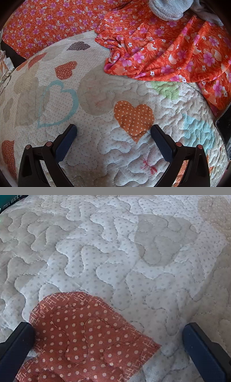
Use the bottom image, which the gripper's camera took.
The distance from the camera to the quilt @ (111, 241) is 0.144 m.
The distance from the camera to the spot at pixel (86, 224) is 0.153 m.
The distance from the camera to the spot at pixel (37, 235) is 0.145 m.
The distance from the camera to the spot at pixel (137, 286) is 0.123 m.
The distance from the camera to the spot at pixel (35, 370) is 0.091 m.
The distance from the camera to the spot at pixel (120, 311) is 0.113 m.
